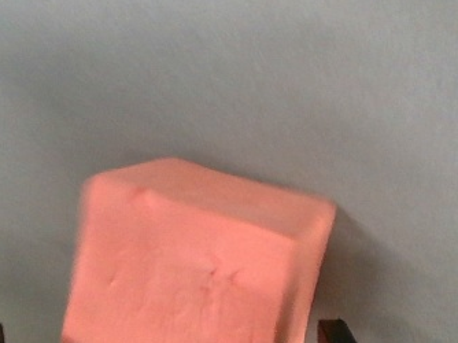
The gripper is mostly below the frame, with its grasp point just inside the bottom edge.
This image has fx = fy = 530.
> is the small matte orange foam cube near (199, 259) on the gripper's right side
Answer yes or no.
Yes
